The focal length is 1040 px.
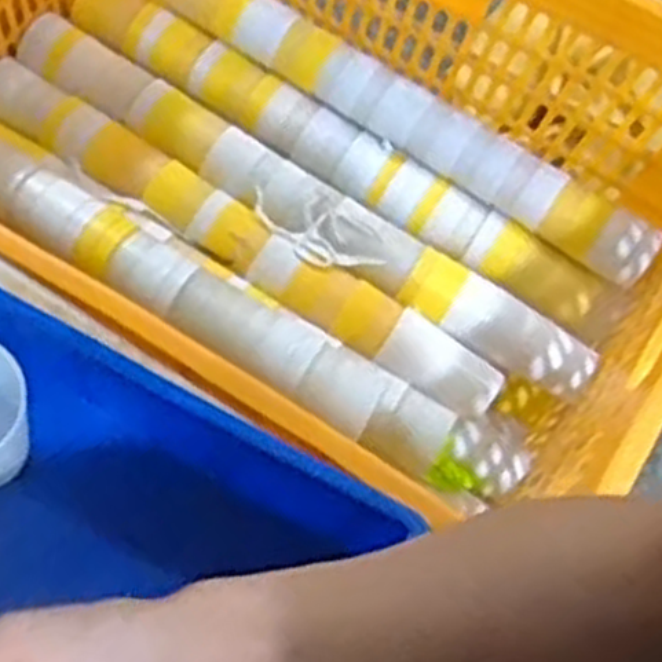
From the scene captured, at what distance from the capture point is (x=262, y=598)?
420 mm

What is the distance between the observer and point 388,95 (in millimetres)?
958

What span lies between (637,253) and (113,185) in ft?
1.500

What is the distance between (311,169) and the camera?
98.1 centimetres

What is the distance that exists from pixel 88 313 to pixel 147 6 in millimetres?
466

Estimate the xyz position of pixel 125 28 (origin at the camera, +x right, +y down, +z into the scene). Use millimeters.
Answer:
(-203, -300, 998)

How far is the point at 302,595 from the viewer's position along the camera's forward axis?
1.387 feet

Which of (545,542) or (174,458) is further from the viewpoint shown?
(174,458)

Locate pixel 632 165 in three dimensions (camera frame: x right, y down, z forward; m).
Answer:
(0.269, -0.149, 0.949)

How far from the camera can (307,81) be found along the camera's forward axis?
97.2 cm

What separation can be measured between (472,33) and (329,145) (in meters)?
0.168

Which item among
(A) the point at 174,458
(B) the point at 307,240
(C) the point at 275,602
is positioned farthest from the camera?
(B) the point at 307,240

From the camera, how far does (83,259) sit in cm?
83.0

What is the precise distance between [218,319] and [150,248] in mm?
84

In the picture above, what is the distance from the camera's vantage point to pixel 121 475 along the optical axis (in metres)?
0.609

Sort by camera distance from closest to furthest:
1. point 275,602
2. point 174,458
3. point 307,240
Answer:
point 275,602, point 174,458, point 307,240

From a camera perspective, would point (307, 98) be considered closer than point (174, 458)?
No

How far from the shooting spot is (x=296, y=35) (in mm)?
965

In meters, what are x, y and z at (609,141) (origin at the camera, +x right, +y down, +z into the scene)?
(0.250, -0.172, 0.949)

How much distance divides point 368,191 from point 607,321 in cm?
23.8

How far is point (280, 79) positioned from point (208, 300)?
0.869ft

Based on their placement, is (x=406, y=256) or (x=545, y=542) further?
(x=406, y=256)

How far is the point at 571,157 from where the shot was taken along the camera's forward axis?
98.0cm
